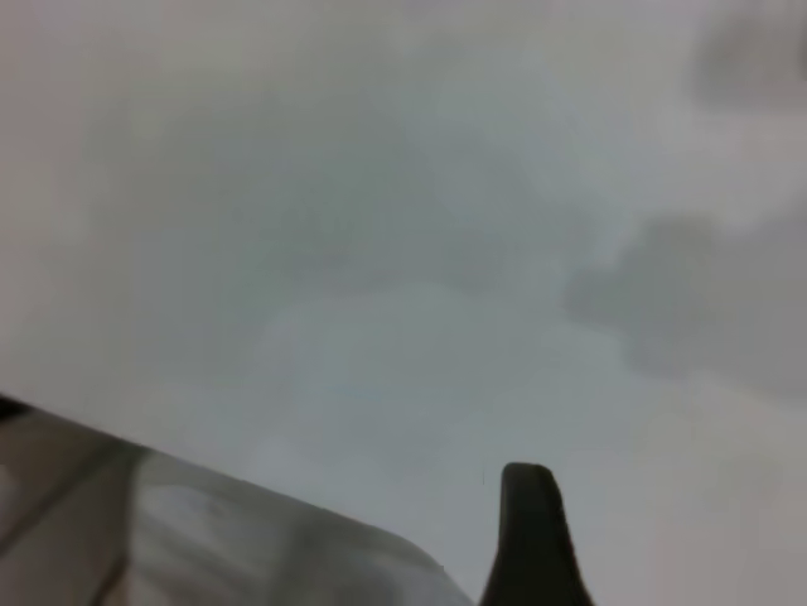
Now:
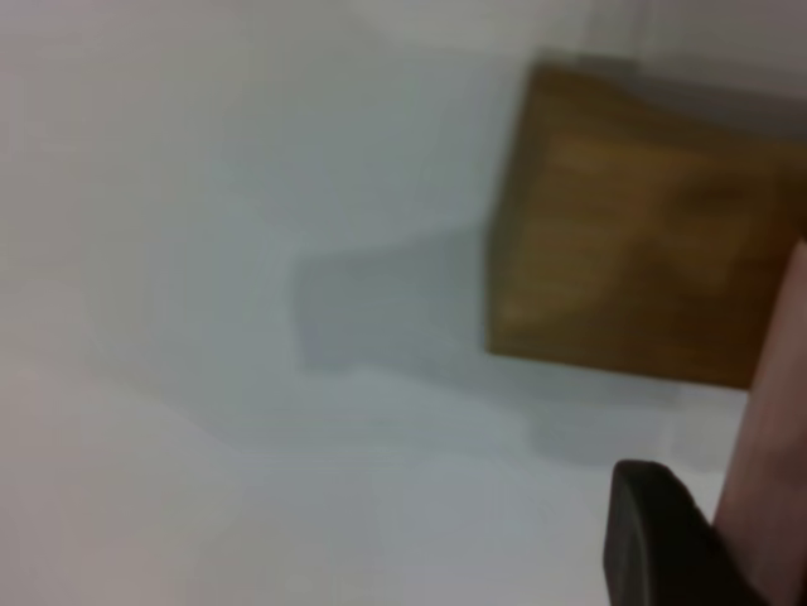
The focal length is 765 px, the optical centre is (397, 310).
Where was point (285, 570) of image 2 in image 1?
[543, 232]
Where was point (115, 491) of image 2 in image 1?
[454, 147]
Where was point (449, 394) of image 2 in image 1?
[694, 84]
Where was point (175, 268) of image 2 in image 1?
out of view
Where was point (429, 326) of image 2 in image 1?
[692, 28]
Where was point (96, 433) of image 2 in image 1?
[460, 97]
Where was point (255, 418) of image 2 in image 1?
[562, 93]
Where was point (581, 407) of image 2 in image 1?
[782, 102]
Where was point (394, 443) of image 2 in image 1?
[647, 123]
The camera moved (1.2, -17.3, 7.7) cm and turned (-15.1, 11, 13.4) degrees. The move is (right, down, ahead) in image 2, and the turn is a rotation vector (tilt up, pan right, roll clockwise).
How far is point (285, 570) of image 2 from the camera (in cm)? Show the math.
In image 1: (543, 232)
Lens distortion: small
Corrected for the turn = (543, 232) rotated by (15.1, -11, -13.4) degrees = (352, 5)
Disparity in y = 5 - 570 = -565 px
Pixels from centre = 5 - 310 = -305 px
Depth = (focal length * move down - pixels from centre * move ahead) / disparity = (765 * (-17.3) - (-305) * 7.7) / (-565) = (-13234.5 - (-2348.5)) / (-565) = -10886 / (-565) = 19.3 cm
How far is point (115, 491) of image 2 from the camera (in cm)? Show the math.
In image 1: (454, 147)
Lens distortion: small
Corrected for the turn = (454, 147) rotated by (15.1, -11, -13.4) degrees = (236, -75)
Disparity in y = -75 - 491 = -566 px
Pixels from centre = -75 - 310 = -385 px
Depth = (focal length * move down - pixels from centre * move ahead) / disparity = (765 * (-17.3) - (-385) * 7.7) / (-566) = (-13234.5 - (-2964.5)) / (-566) = -10270 / (-566) = 18.1 cm
